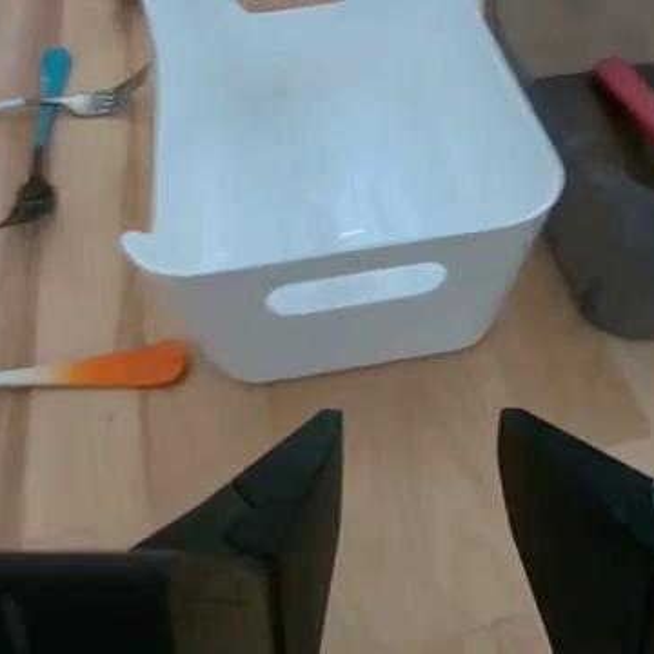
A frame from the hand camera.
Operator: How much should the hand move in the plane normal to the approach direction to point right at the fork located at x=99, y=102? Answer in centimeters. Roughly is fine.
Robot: Move 16 cm left and 6 cm up.
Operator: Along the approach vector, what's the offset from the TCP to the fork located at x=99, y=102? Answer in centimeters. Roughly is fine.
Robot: Looks like 27 cm.
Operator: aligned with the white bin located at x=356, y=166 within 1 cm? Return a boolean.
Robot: False
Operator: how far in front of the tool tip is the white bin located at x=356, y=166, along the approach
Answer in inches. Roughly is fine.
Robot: Close to 8 in.
